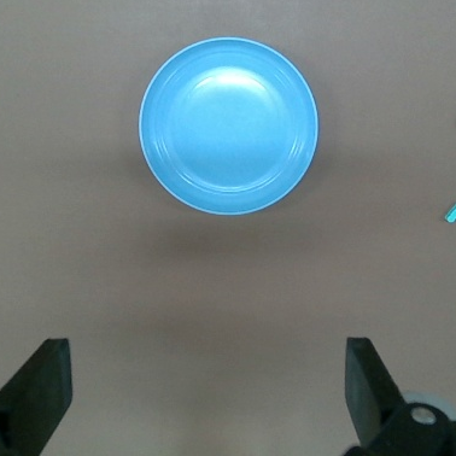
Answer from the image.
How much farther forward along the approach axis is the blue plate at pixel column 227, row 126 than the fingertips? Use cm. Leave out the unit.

38

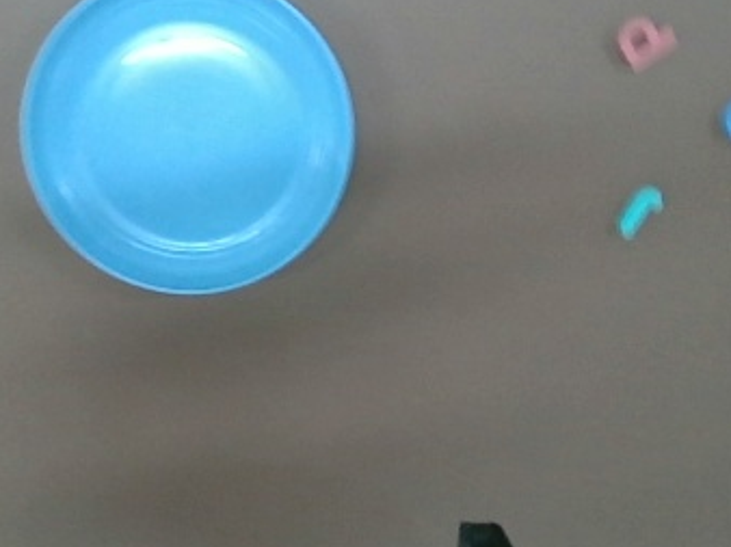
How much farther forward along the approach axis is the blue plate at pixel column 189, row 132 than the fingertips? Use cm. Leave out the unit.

37

